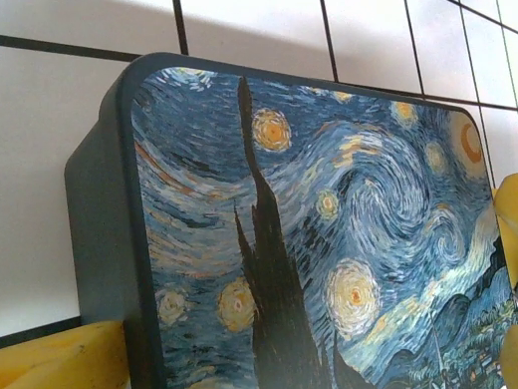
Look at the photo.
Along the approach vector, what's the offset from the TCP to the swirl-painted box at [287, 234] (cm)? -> ~2.3 cm.
